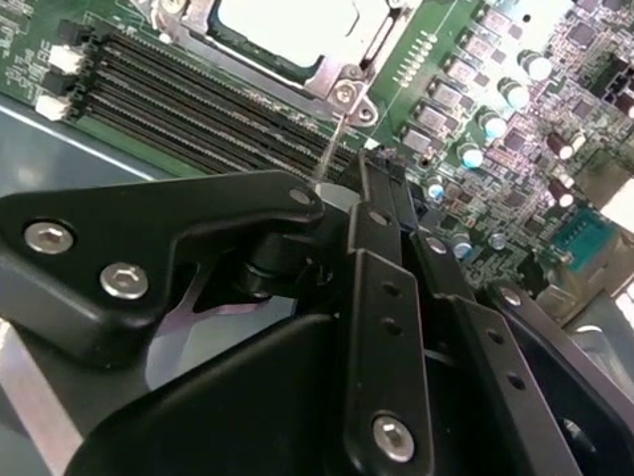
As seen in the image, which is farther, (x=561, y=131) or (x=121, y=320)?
(x=561, y=131)

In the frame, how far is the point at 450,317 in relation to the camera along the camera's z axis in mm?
99

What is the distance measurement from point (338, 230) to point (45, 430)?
0.226 ft

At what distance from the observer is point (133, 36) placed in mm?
195

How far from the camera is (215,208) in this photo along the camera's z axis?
96 millimetres

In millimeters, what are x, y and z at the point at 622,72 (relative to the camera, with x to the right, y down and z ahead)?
(110, -60, 182)

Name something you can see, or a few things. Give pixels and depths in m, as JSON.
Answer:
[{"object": "cpu cover", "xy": [366, 40], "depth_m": 0.185}]

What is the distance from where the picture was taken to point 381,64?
19.1 cm

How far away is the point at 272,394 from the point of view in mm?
72

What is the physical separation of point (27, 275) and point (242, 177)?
0.163ft

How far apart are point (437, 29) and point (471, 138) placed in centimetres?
4.6

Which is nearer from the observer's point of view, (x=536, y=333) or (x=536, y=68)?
(x=536, y=333)

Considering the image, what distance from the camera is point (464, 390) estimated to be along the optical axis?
0.086 m

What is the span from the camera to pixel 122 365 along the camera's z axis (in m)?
0.074

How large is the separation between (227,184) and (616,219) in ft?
0.517

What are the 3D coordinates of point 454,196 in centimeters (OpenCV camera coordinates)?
(5.8, -1.8, 22.1)

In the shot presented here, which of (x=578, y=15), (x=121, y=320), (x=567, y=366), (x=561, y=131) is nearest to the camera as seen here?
(x=121, y=320)

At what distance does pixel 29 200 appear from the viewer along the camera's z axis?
77 mm
